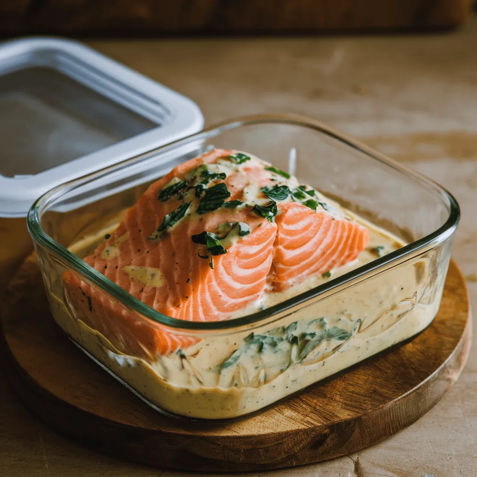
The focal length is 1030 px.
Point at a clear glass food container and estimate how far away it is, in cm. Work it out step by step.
Location: (278, 328)
Endpoints: (51, 304), (448, 244)
Apparent span = sqrt((448 - 51)^2 + (304 - 244)^2) = 402 px
True span: about 17.9 cm
Depth = focal length * true span / apparent span = 1030 * 17.9 / 402 = 45.9 cm
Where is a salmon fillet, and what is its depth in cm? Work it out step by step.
Location: (209, 249)
Endpoints: (71, 306), (323, 204)
Apparent span = sqrt((323 - 71)^2 + (306 - 204)^2) = 272 px
True span: about 12.4 cm
Depth = focal length * true span / apparent span = 1030 * 12.4 / 272 = 47.0 cm
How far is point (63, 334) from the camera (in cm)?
49.1
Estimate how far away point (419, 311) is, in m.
0.48
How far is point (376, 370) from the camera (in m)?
0.47
